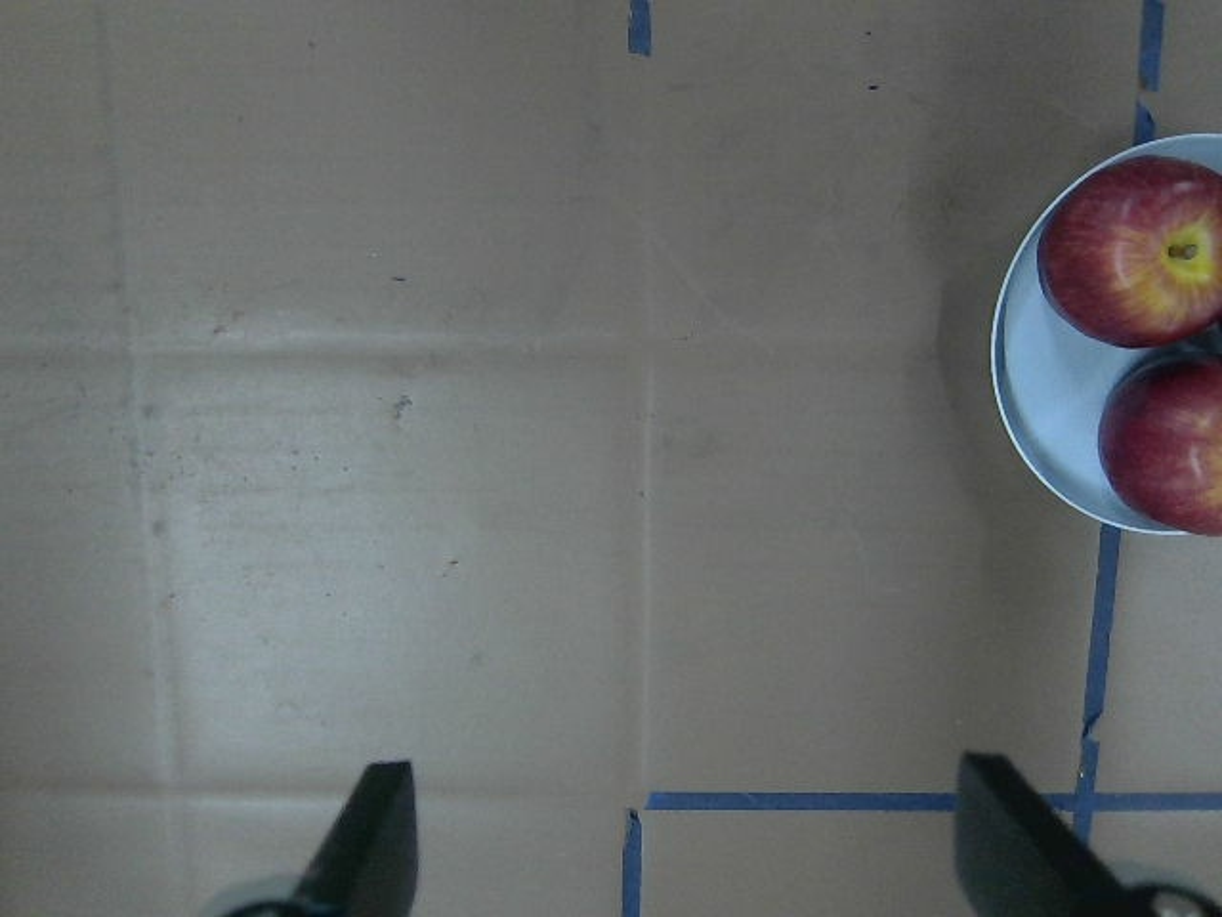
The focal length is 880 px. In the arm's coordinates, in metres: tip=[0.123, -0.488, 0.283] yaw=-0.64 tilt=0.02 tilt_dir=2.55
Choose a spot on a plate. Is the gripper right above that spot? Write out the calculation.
Plate: pixel (1054, 373)
Where the gripper would land: (652, 523)
Error right in the image ≈ 0.192 m
Error up in the image ≈ 0.071 m
Image right, in the arm's axes = (cos(yaw), sin(yaw)) = (cos(-0.64), sin(-0.64)) = (0.802, -0.597)
Image up, in the arm's axes = (-sin(yaw), cos(yaw)) = (0.597, 0.802)
Move = error right × image right + error up × image up = 0.192 × (0.802, -0.597) + 0.071 × (0.597, 0.802) = (0.196, -0.058) m
New position = tip + move = (0.123, -0.488) + (0.196, -0.058) = (0.319, -0.546) m
Distance to move = √(0.196² + (-0.058)²) = 0.204 m
Lined up (within 0.02 m)? 0.204 ≥ 0.02, so no
